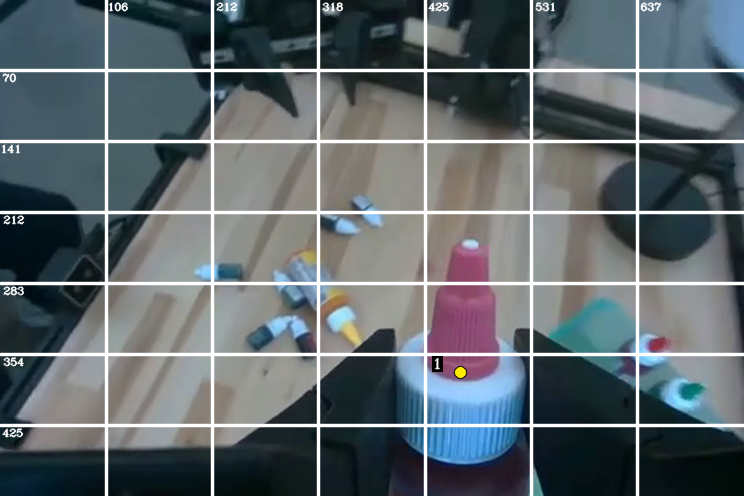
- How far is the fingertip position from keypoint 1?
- roughly 21 mm
